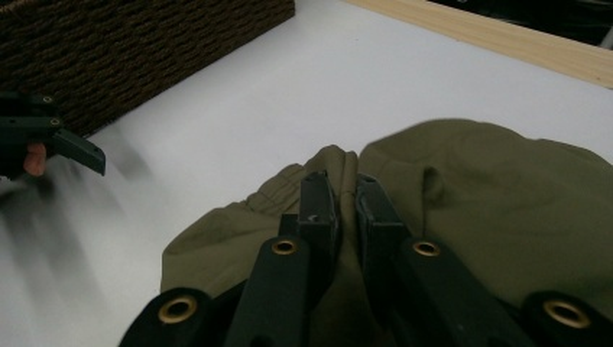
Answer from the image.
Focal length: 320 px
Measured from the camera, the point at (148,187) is 10.8 in away.
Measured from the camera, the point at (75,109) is 12.0 in away.
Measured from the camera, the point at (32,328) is 8.4 in away.
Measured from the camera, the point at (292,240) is 2.9 in away.
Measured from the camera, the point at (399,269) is 2.7 in away.
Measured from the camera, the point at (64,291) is 8.9 in away.
